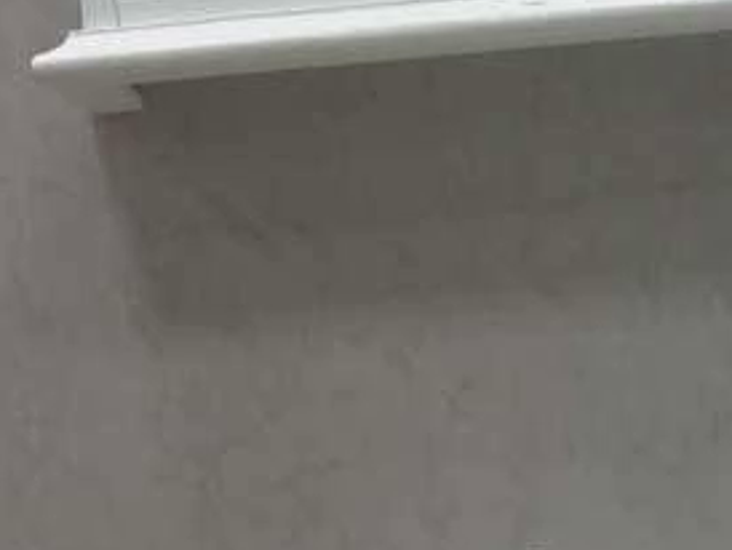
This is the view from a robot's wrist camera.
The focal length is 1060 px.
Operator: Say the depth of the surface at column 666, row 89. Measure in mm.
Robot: 610 mm
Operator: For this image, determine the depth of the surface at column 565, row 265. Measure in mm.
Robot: 610 mm
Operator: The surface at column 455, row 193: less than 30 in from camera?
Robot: yes
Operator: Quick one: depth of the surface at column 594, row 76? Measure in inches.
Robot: 23.9 in
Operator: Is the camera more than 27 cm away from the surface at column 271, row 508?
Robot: yes
